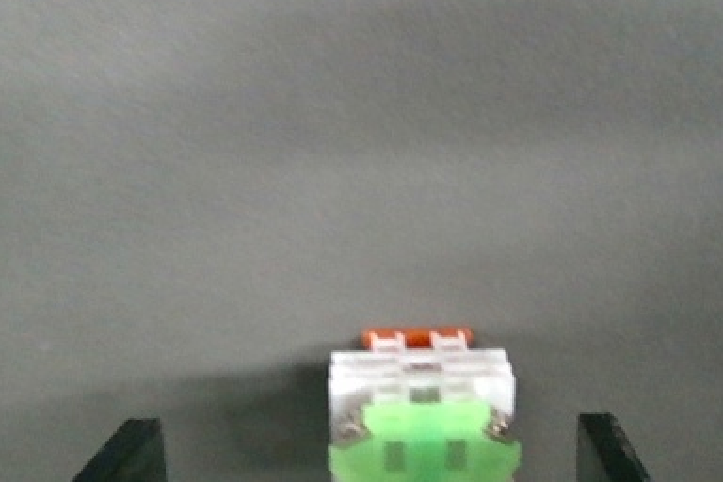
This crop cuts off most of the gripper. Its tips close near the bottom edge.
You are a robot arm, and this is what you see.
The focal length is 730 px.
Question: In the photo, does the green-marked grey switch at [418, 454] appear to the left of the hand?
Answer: No

